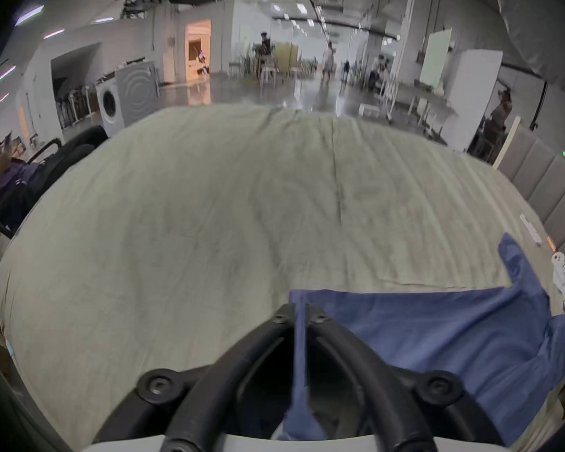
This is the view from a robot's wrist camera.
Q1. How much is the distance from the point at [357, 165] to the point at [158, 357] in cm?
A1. 49.3 cm

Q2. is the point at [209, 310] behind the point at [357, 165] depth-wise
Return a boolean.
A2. false

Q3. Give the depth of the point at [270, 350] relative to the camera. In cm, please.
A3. 7.0 cm

